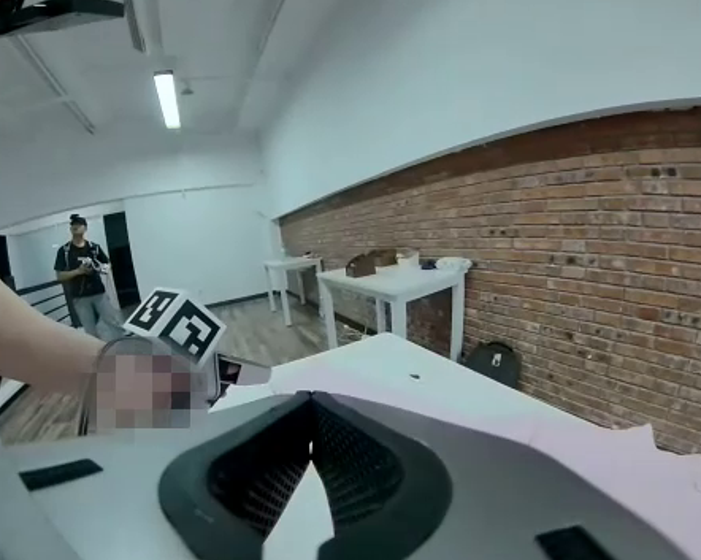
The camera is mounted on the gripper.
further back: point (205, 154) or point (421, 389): point (205, 154)
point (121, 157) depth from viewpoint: 252.3 centimeters
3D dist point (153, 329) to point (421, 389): 40.0 centimeters
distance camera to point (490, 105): 90.4 centimeters
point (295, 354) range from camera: 207.3 centimeters
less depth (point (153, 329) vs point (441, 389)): point (153, 329)
